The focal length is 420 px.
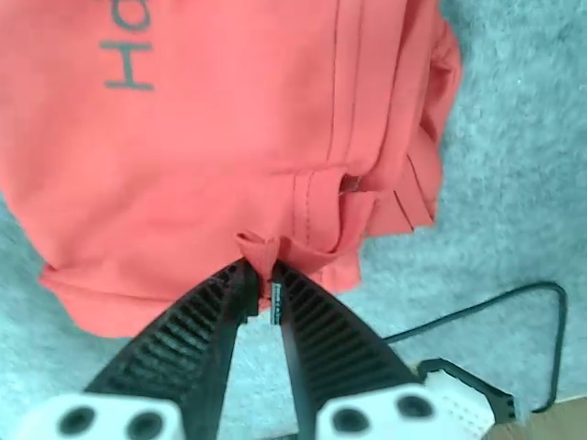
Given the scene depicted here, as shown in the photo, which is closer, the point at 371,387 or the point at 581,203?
the point at 371,387

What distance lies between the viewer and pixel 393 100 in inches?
5.85

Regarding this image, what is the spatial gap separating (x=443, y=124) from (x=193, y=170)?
0.102 m

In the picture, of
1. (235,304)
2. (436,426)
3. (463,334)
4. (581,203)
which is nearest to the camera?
(436,426)

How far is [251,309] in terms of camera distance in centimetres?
12.4

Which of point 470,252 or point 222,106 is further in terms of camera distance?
point 470,252

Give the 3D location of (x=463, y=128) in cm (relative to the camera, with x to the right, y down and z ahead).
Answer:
(7.2, -3.5, 17.1)

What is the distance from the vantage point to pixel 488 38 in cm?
15.1

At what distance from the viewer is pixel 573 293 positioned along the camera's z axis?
22.5 centimetres

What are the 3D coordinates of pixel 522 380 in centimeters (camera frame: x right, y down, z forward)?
(15.1, 10.7, 26.9)

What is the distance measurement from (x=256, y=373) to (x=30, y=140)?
18.2 centimetres

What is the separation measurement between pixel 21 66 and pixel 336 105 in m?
0.113

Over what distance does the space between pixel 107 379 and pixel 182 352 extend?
0.60 inches

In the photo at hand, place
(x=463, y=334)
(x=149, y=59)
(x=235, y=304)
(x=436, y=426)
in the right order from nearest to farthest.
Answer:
(x=436, y=426) < (x=235, y=304) < (x=149, y=59) < (x=463, y=334)

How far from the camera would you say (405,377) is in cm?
8.4

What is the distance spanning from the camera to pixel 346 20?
0.451 ft

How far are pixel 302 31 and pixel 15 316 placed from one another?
217 mm

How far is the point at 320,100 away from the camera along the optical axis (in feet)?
0.494

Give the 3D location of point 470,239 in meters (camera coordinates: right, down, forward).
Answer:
(0.088, 0.012, 0.203)

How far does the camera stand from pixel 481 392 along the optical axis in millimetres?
267

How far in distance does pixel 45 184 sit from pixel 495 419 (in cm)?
30.4

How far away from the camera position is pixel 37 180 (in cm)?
17.1
